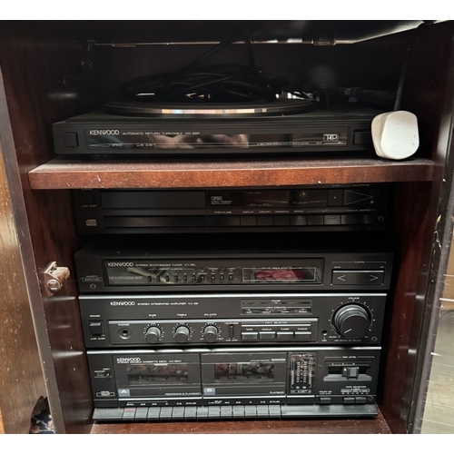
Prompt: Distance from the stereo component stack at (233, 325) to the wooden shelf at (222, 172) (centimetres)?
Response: roughly 26.8 centimetres

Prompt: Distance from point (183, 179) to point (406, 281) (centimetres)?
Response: roughly 34.3 centimetres

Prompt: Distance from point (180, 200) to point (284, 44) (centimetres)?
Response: roughly 40.3 centimetres

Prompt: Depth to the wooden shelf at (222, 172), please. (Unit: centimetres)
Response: The depth is 81.2 centimetres.

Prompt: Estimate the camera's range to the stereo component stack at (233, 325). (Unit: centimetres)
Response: The stereo component stack at (233, 325) sits about 97.3 centimetres away.

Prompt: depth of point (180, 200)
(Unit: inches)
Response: 36.7 inches, roughly.

